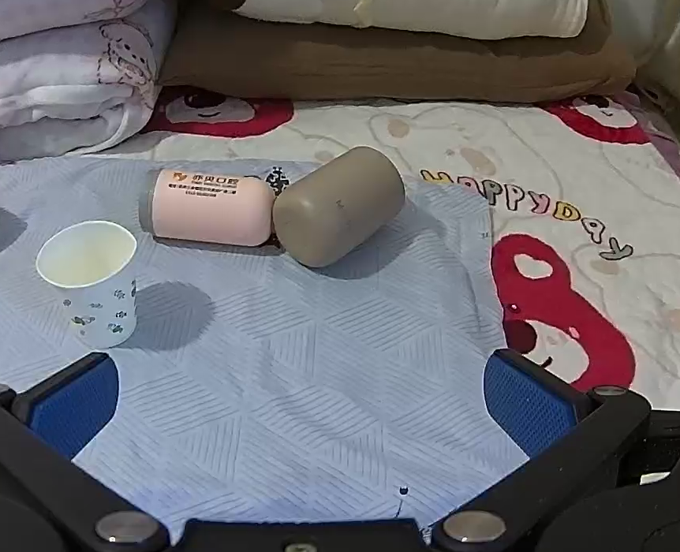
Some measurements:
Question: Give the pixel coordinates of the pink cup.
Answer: <208, 208>

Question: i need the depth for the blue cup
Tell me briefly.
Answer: I can't answer that: there isn't a blue cup in the photo.

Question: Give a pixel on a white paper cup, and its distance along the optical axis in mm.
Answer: <93, 281>, 413 millimeters

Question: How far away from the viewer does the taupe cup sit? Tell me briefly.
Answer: 479 millimeters or so.

